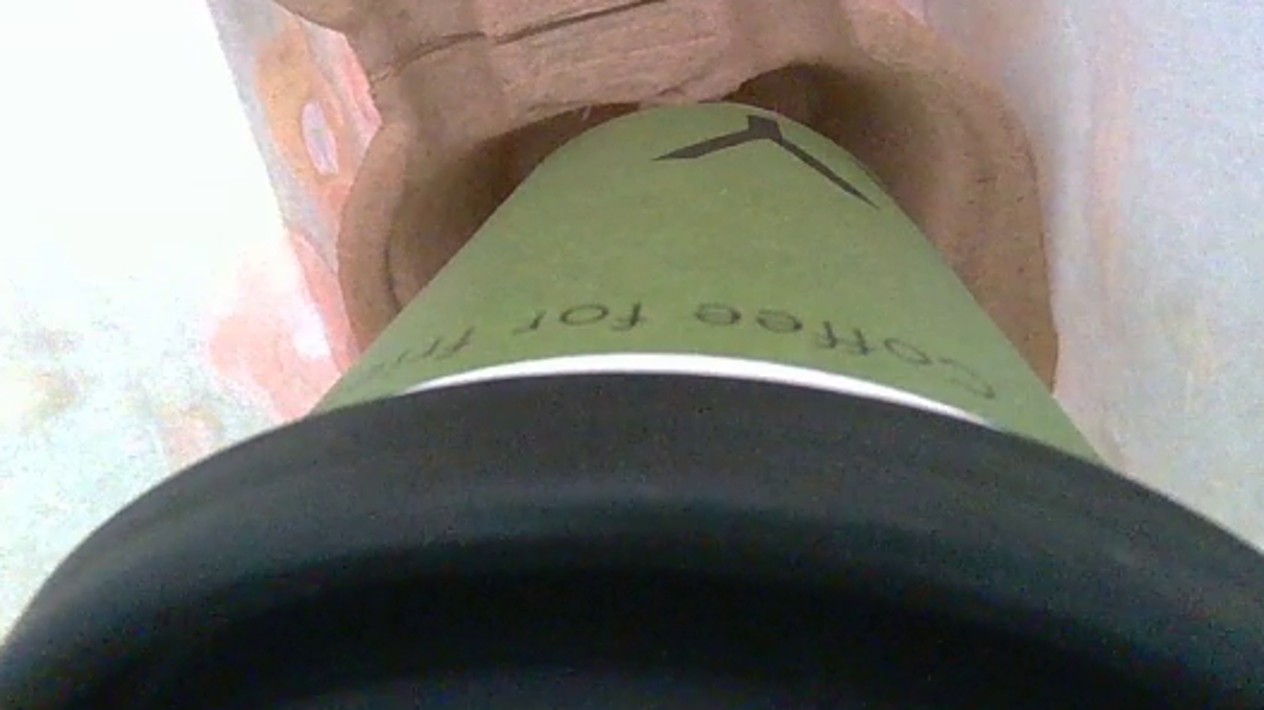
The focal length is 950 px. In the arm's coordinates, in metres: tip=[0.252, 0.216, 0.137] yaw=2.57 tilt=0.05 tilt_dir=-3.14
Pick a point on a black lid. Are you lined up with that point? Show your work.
Black lid: pixel (651, 639)
Going straight down, the gripper lands at: (626, 223)
Gap right in the image ≈ -0.001 m
Gap up in the image ≈ 0.034 m (measured in the arm's xy plane; from this camera angle, the point appears below the landing spot)
Image right, in the arm's axes = (cos(yaw), sin(yaw)) = (cos(2.57), sin(2.57)) = (-0.841, 0.541)
Image up, in the arm's axes = (-sin(yaw), cos(yaw)) = (-0.541, -0.841)
Move = gap right · image right + gap up · image up = -0.001 · (-0.841, 0.541) + 0.034 · (-0.541, -0.841) = (-0.018, -0.029) m
New position = tip + move = (0.252, 0.216) + (-0.018, -0.029) = (0.234, 0.187) m
Length of the move = √((-0.018)² + (-0.029)²) = 0.034 m
Lined up (within 0.02 m)? 0.034 ≥ 0.02, so no
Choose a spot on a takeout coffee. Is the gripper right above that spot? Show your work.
Takeout coffee: pixel (696, 241)
Going straight down, the gripper lands at: (626, 223)
Gap right in the image ≈ 0.004 m
Gap up in the image ≈ 0.040 m
Image right, in the arm's axes = (cos(yaw), sin(yaw)) = (cos(2.57), sin(2.57)) = (-0.841, 0.541)
Image up, in the arm's axes = (-sin(yaw), cos(yaw)) = (-0.541, -0.841)
Move = gap right · image right + gap up · image up = 0.004 · (-0.841, 0.541) + 0.040 · (-0.541, -0.841) = (-0.025, -0.031) m
New position = tip + move = (0.252, 0.216) + (-0.025, -0.031) = (0.227, 0.185) m
Length of the move = √((-0.025)² + (-0.031)²) = 0.040 m
Lined up (within 0.02 m)? 0.040 ≥ 0.02, so no
